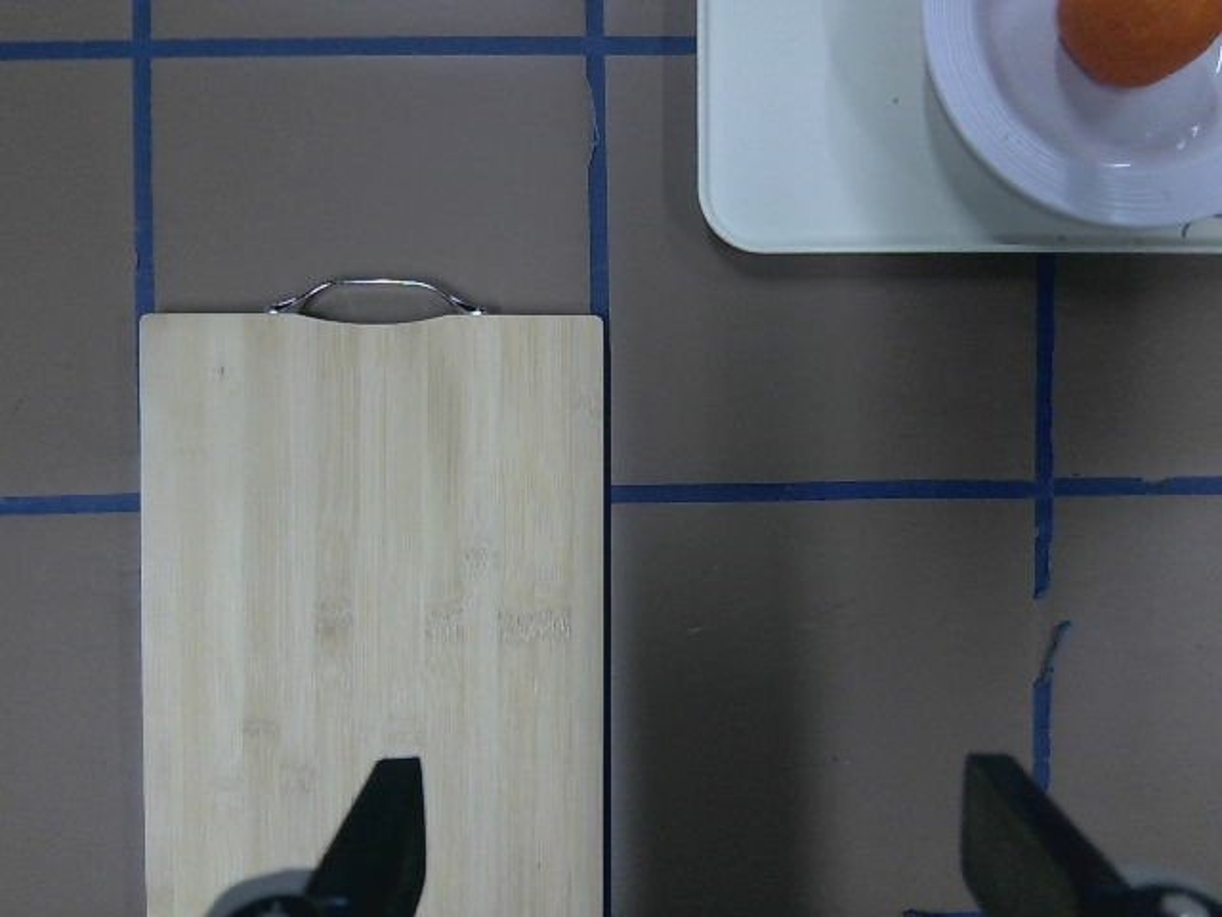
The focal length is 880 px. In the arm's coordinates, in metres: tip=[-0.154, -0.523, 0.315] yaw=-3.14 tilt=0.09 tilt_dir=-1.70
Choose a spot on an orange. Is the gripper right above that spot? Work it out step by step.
Orange: pixel (1131, 42)
Spot straight below the gripper: (633, 556)
Error right in the image ≈ 0.242 m
Error up in the image ≈ 0.253 m
Image right, in the arm's axes = (cos(yaw), sin(yaw)) = (cos(-3.14), sin(-3.14)) = (-1.000, -0.002)
Image up, in the arm's axes = (-sin(yaw), cos(yaw)) = (0.002, -1.000)
Move = error right × image right + error up × image up = 0.242 × (-1.000, -0.002) + 0.253 × (0.002, -1.000) = (-0.241, -0.253) m
Goal = tip + move = (-0.154, -0.523) + (-0.241, -0.253) = (-0.395, -0.776) m
Distance to move = √((-0.241)² + (-0.253)²) = 0.349 m
Lined up (within 0.02 m)? 0.349 ≥ 0.02, so no
